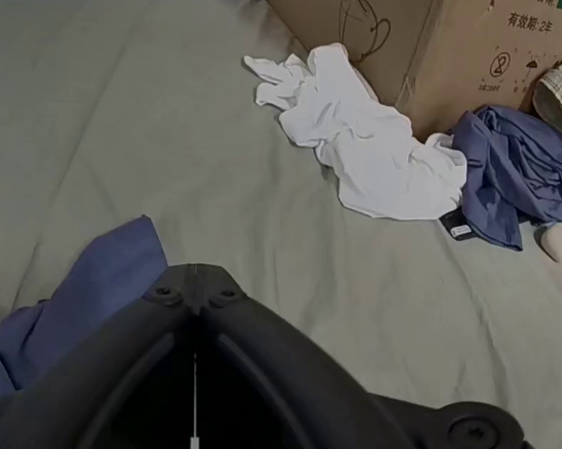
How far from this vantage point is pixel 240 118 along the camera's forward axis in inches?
20.35

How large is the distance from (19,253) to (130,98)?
0.273 m

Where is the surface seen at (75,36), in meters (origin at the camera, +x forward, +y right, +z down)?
(0.577, -0.351, -0.313)

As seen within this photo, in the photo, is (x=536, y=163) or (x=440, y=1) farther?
(x=536, y=163)

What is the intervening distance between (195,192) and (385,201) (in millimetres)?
204

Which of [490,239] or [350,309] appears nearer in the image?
[350,309]

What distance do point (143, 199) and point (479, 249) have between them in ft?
1.235

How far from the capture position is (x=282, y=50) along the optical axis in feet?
2.270

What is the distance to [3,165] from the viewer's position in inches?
14.19

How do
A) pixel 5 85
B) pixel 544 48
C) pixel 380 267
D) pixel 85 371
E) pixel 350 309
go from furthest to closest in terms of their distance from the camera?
1. pixel 544 48
2. pixel 5 85
3. pixel 380 267
4. pixel 350 309
5. pixel 85 371

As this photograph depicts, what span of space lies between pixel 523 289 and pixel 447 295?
108 millimetres

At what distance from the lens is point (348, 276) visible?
387 mm

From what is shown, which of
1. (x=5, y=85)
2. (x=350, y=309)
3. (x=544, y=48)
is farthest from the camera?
(x=544, y=48)

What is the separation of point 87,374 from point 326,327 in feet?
0.967

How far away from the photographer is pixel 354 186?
44.0cm

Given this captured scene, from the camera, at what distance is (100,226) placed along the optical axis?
354 mm

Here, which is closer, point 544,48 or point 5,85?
point 5,85

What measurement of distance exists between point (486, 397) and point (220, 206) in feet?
1.039

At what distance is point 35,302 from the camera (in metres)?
0.287

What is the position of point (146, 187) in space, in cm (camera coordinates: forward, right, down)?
(39.8, -13.6, -3.4)

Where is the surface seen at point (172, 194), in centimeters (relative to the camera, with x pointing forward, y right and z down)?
(40.3, -10.9, -2.9)

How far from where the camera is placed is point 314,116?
511 millimetres

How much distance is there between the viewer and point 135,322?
0.086 meters
